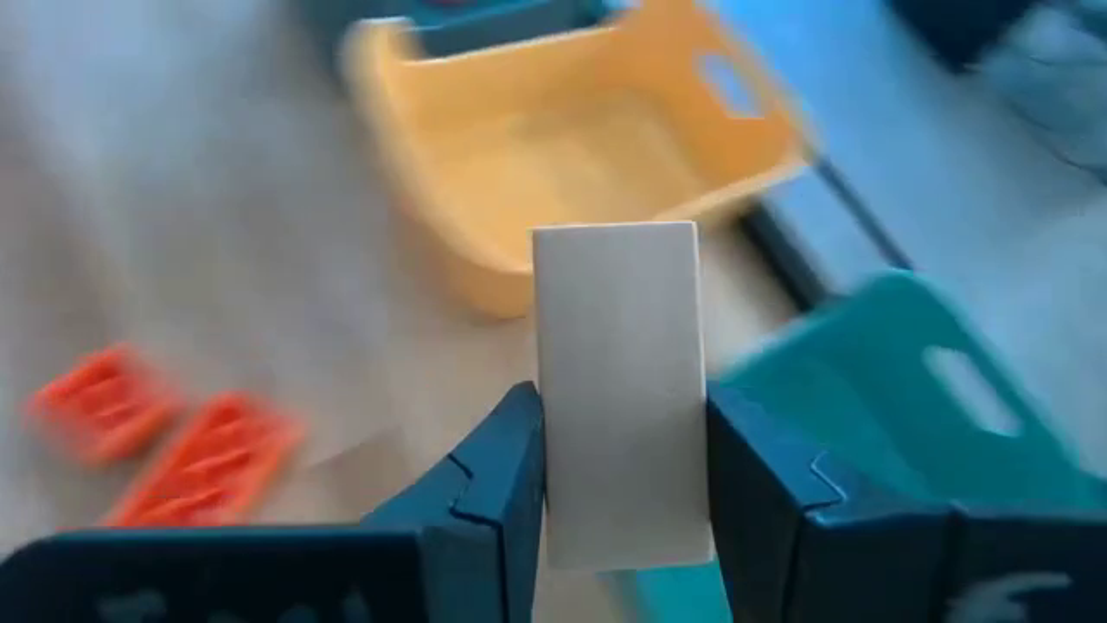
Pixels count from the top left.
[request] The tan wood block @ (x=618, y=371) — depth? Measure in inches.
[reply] 3.9
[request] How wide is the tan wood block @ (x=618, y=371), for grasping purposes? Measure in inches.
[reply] 1.1
